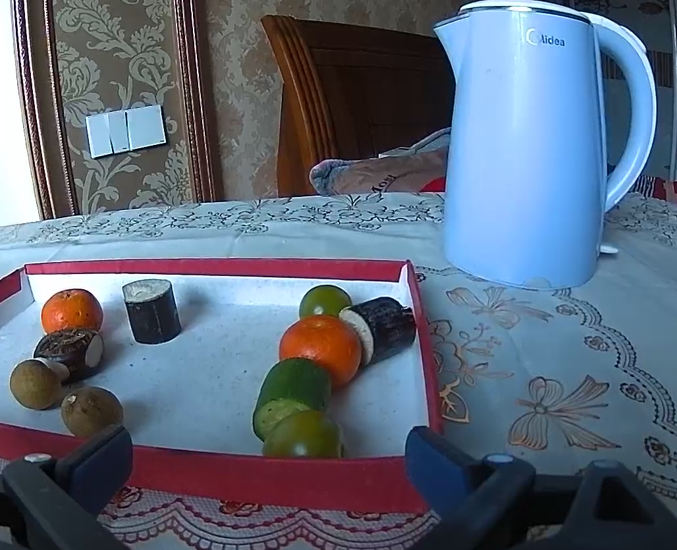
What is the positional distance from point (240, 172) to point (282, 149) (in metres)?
0.13

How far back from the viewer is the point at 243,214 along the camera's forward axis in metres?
0.59

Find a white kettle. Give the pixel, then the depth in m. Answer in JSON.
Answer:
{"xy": [541, 153], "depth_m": 0.358}

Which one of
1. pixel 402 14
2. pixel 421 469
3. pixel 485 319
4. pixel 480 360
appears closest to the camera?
pixel 421 469

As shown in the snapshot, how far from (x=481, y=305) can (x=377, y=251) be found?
135 mm

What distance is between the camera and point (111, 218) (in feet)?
1.99

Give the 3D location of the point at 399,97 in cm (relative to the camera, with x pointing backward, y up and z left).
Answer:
(-148.2, 55.9, -20.3)

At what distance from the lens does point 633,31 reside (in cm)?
269.1

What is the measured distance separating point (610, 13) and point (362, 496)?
12.487 feet

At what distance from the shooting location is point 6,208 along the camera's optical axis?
0.81 meters

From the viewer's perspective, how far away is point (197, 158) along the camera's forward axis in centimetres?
108.8

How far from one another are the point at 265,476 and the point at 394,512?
0.06 metres

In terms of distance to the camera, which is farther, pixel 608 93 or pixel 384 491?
pixel 608 93

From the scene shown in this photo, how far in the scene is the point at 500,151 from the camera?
371 mm

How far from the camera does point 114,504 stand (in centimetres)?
17.7

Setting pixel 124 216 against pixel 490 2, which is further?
pixel 124 216

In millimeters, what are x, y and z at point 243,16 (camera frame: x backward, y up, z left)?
(-1130, 674, 223)

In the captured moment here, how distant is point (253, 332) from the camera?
31.3cm
